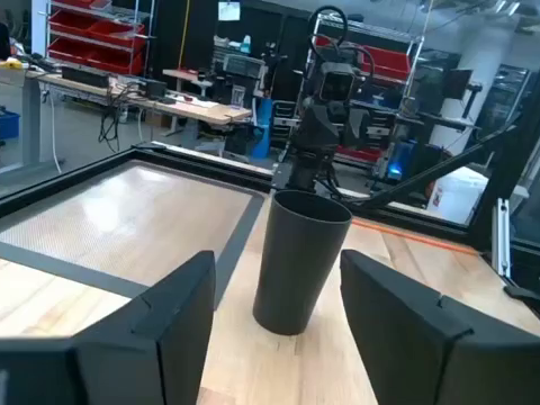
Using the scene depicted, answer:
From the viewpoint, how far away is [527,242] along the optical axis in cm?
76.5

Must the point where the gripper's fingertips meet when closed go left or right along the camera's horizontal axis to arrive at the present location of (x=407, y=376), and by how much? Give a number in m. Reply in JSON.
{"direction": "right", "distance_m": 0.024}

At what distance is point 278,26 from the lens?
3.66 metres

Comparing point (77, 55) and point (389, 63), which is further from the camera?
point (77, 55)

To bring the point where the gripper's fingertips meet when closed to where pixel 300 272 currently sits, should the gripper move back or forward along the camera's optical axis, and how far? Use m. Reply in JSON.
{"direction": "forward", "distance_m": 0.223}

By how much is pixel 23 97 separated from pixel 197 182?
2493mm

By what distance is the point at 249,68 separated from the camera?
318.3 cm

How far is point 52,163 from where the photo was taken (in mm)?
2758

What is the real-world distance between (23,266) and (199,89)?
3.36 m

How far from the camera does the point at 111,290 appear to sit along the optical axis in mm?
362

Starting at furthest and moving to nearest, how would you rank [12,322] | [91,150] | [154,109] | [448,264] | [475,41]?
1. [475,41]
2. [91,150]
3. [154,109]
4. [448,264]
5. [12,322]

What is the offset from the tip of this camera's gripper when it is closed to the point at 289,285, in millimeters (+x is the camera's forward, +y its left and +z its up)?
(230, -15, -57)

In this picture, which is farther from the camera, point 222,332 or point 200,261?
point 222,332

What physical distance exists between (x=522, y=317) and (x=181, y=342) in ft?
1.95

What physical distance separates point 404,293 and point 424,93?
12.593 ft

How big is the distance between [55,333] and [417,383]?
0.32 meters

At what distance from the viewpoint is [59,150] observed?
3102 mm

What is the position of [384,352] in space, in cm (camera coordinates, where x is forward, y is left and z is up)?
(8.1, -2.5, -3.3)

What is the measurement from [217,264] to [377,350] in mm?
387

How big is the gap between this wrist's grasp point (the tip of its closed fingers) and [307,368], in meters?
0.26

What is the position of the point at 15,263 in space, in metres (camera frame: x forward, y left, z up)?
(0.362, 0.267, -0.064)

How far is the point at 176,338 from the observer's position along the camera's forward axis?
0.07 metres

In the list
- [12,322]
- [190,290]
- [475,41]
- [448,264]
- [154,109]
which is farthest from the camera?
[475,41]

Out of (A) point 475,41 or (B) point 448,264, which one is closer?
(B) point 448,264

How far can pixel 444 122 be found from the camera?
3289 millimetres

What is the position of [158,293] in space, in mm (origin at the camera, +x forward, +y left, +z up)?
(76, 24, -19)

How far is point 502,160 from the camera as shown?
0.71 metres
